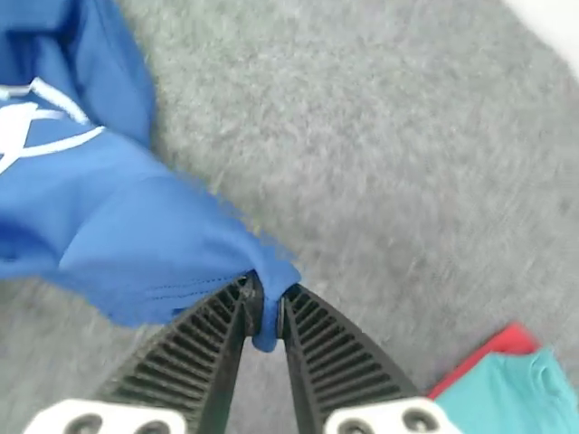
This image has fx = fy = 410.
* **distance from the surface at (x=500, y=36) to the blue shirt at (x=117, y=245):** 389 millimetres.
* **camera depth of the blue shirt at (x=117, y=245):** 149 millimetres.
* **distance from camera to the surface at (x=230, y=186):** 294 millimetres.
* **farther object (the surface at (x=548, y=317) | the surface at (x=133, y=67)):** The surface at (x=548, y=317).
